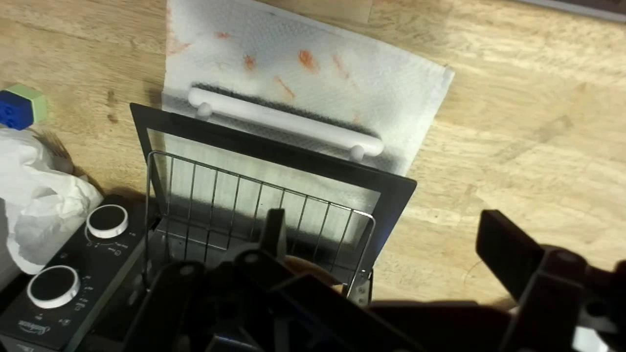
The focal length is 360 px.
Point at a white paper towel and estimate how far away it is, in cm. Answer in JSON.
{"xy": [248, 48], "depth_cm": 34.6}
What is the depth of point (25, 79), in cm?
42.6
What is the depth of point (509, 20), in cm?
29.5
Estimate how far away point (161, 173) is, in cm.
43.0
